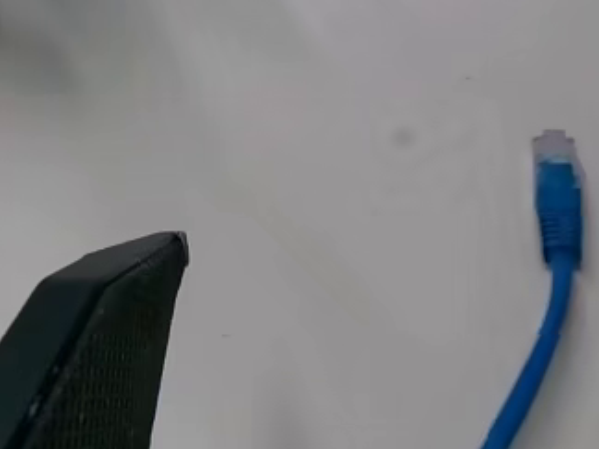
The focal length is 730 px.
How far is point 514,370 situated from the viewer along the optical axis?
15.8cm

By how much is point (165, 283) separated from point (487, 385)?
0.09 m

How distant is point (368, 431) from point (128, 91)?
0.435 feet

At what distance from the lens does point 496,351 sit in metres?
0.16

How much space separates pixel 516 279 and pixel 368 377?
4.4cm

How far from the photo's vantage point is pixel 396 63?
0.742 feet

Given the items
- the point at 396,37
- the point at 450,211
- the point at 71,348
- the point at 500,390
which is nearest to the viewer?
the point at 71,348

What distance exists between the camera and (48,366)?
2.66 inches

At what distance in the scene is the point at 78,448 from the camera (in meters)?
0.07

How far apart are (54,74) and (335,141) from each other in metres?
0.10

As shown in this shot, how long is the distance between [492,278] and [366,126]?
62mm

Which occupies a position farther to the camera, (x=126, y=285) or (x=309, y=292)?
(x=309, y=292)

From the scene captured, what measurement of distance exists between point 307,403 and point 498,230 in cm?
6.6

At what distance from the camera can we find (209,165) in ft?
0.68

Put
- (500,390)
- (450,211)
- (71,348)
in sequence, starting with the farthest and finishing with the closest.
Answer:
(450,211) → (500,390) → (71,348)

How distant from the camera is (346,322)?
172 mm

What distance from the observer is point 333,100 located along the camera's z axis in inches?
8.62

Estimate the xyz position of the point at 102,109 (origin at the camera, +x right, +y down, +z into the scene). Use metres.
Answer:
(-0.060, -0.035, 0.227)

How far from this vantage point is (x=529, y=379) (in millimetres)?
147

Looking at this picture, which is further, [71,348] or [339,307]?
[339,307]

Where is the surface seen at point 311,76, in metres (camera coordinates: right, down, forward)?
(0.004, -0.046, 0.226)

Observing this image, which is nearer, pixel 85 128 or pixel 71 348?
pixel 71 348

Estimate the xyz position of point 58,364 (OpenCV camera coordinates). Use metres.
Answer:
(-0.021, 0.013, 0.068)
